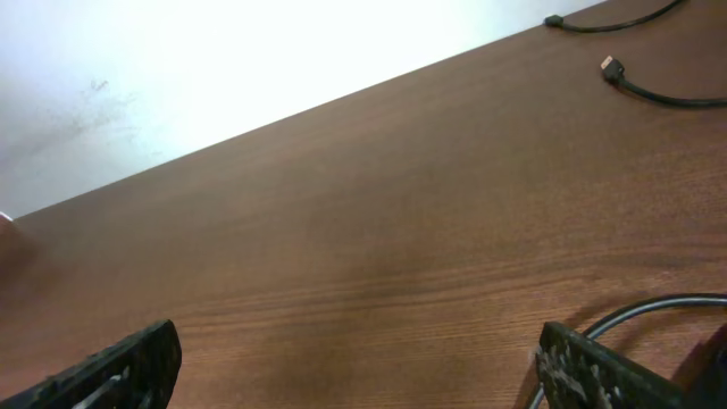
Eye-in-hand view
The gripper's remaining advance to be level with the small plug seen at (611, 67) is 12.4 in.
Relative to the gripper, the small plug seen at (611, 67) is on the right.
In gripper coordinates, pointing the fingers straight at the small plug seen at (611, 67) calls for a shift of 9.7 in right and 1.7 in up.
